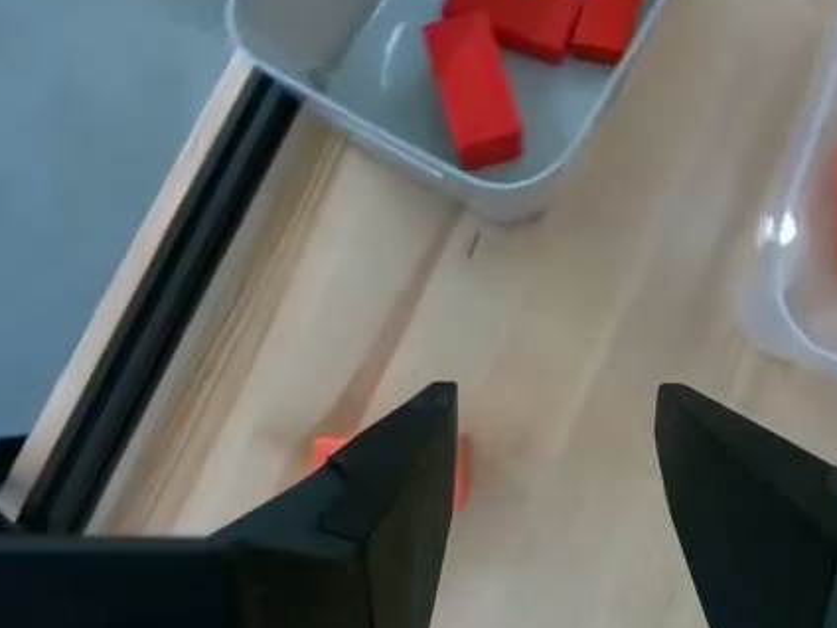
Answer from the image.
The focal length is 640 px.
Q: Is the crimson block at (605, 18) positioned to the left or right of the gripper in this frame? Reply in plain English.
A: With the gripper as reference, the crimson block at (605, 18) sits to the right.
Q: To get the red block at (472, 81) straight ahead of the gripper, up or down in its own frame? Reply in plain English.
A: In the gripper's own frame, pointing straight at the red block at (472, 81) requires the gripper to move up.
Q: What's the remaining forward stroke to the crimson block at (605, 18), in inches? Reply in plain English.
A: The remaining forward travel before the fingers are even with the crimson block at (605, 18) is 8.6 in.
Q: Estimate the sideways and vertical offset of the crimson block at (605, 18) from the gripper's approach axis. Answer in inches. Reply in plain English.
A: The alignment correction needed for the crimson block at (605, 18) in the gripper's own frame is 1.3 in to the right and 3.1 in up.
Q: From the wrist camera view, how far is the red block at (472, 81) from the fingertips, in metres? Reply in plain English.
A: The red block at (472, 81) lies roughly 0.205 m from the fingertips.
